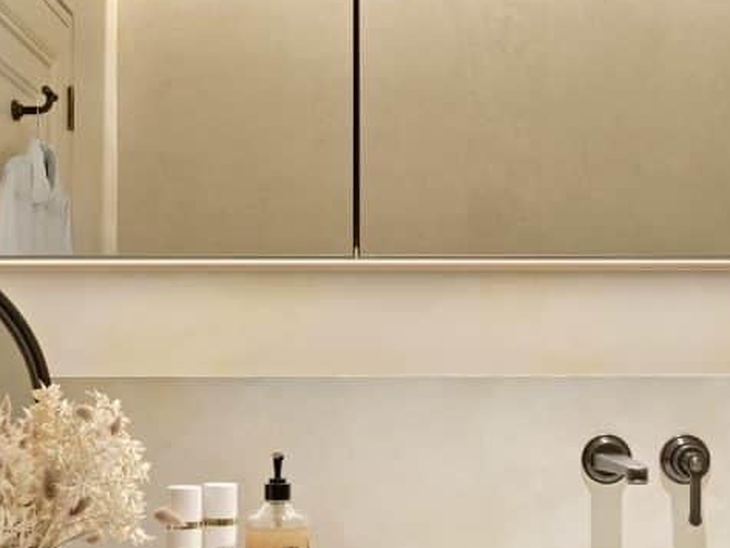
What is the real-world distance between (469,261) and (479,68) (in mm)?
252

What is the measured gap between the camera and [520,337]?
136 cm

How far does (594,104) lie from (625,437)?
0.44 m

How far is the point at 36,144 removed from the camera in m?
1.40

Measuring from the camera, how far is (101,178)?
4.59ft

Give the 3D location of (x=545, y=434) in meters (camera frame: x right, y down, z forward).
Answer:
(0.24, 0.21, 1.37)

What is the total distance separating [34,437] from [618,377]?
0.73 m

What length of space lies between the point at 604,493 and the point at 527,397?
16cm

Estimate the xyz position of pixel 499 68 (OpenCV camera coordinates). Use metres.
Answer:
(0.18, -0.26, 1.39)

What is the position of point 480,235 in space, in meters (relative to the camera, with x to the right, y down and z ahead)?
(0.15, -0.05, 1.36)

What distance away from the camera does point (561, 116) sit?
4.51 ft

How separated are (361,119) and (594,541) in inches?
25.0

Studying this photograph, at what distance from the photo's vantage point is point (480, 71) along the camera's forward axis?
139 cm

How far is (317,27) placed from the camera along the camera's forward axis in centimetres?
141

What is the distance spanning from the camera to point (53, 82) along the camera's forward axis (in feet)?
4.63

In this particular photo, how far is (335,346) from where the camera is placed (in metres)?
1.37

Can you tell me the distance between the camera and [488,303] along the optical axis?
1.37m

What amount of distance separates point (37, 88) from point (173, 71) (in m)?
0.18
